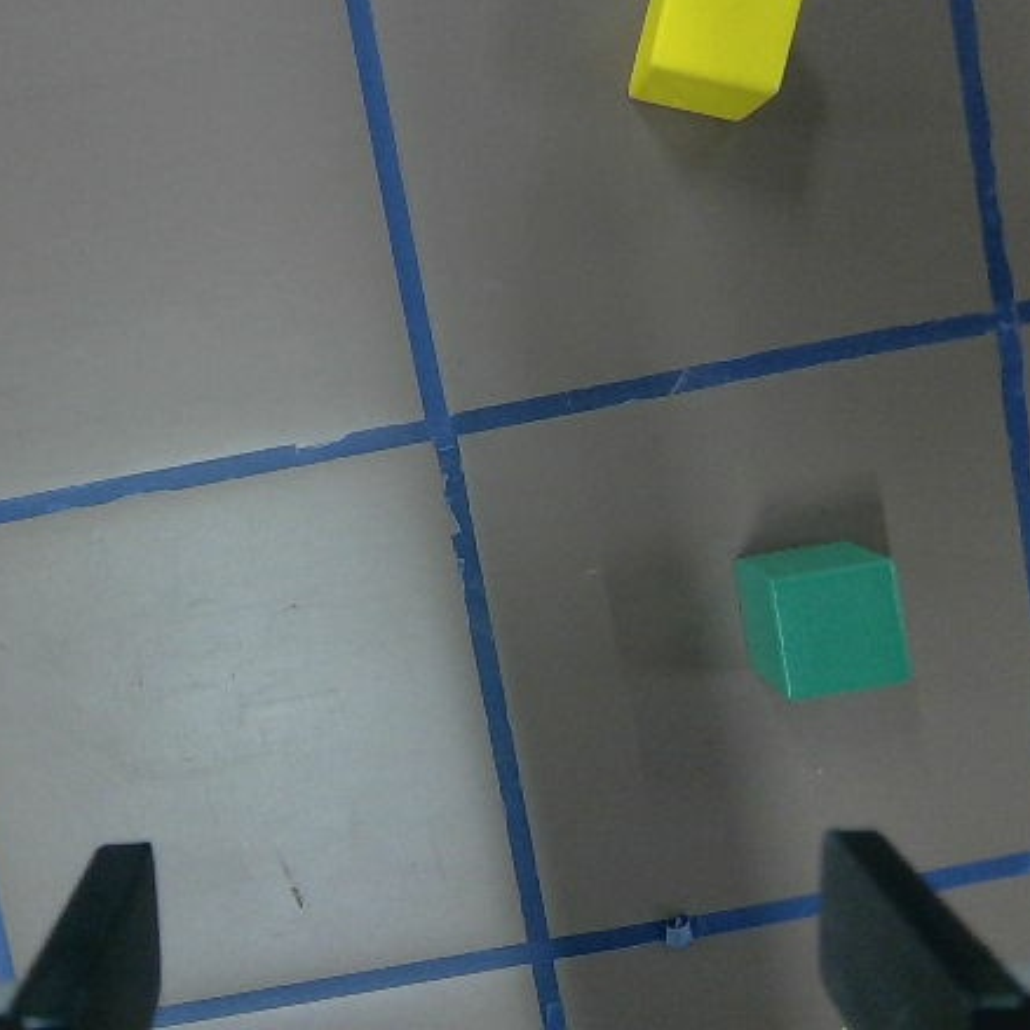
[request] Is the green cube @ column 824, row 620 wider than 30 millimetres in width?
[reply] yes
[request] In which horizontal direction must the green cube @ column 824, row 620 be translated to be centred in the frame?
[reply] left
